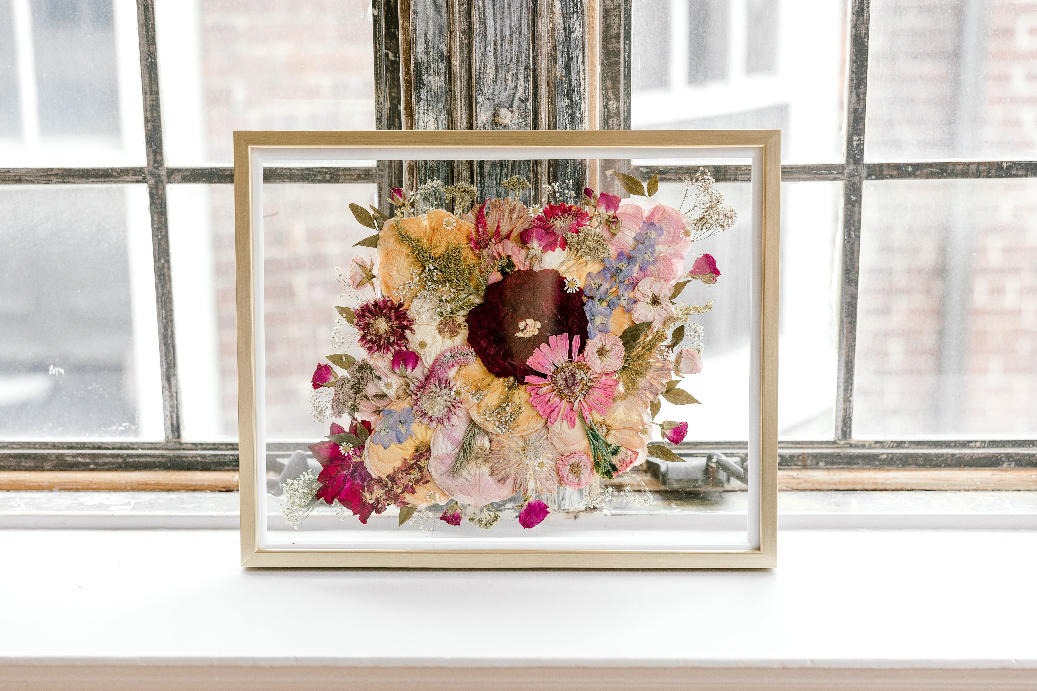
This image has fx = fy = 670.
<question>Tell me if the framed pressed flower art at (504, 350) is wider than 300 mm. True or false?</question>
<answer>True</answer>
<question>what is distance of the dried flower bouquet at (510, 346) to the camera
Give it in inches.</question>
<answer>Approximately 19.1 in</answer>
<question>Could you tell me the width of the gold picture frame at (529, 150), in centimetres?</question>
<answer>Approximately 40.5 cm</answer>
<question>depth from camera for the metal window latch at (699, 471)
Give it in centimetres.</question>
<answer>Approximately 51.7 cm</answer>
